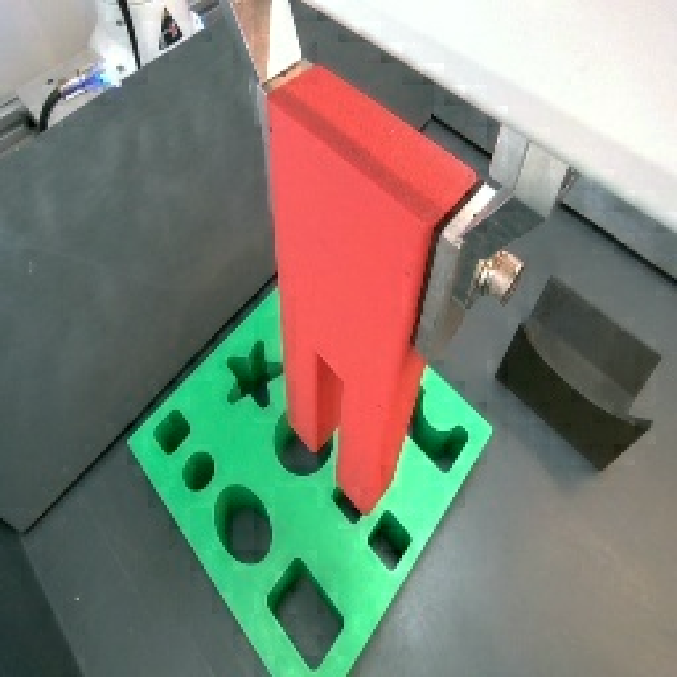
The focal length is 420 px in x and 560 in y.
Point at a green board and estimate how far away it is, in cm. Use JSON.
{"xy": [316, 506], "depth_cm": 33.3}
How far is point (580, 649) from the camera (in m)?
0.332
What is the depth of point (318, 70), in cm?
13.8
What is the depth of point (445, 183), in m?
0.113
